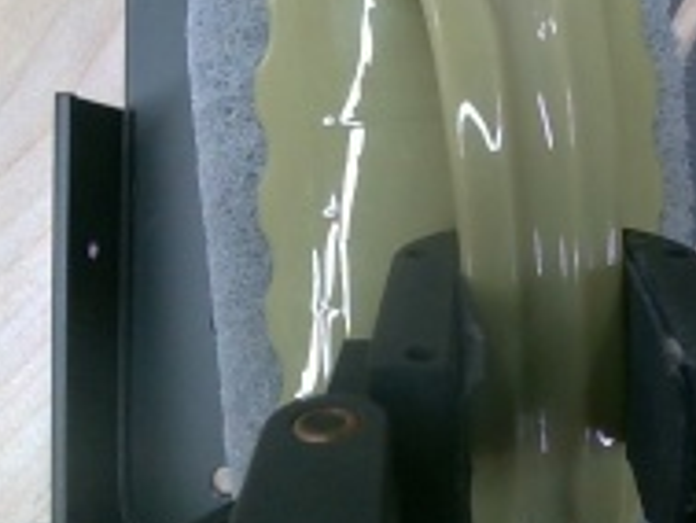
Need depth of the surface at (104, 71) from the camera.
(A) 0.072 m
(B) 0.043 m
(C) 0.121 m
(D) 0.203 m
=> D
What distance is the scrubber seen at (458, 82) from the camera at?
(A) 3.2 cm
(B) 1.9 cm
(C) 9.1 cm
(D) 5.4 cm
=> C
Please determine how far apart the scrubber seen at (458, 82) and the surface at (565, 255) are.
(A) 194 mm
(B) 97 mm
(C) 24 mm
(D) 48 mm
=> C
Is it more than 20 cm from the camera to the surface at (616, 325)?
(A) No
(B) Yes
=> A
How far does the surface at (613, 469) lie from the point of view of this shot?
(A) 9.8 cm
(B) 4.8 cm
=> A
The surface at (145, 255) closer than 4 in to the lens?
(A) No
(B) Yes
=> A
